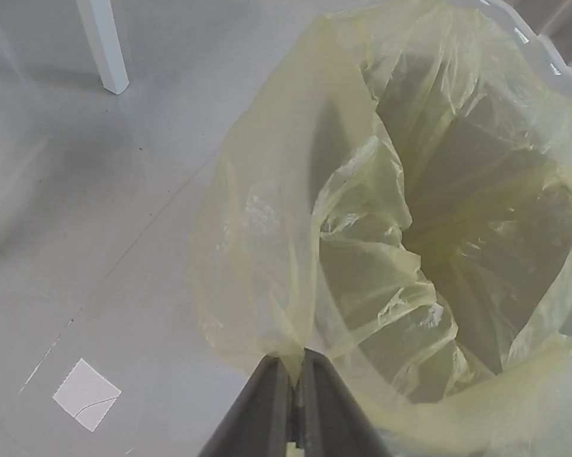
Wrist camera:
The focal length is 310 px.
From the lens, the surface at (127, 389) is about 28.0 cm away.
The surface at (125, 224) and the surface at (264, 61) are 31.5 cm apart.
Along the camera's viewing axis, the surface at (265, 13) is 46.5 cm out.
